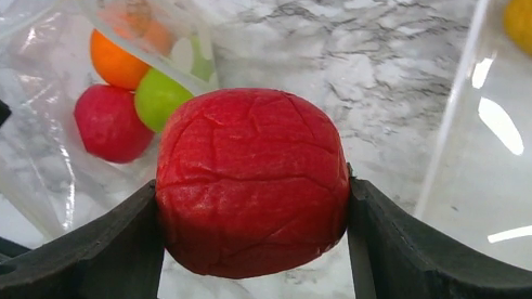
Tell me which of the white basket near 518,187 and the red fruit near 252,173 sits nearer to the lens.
the red fruit

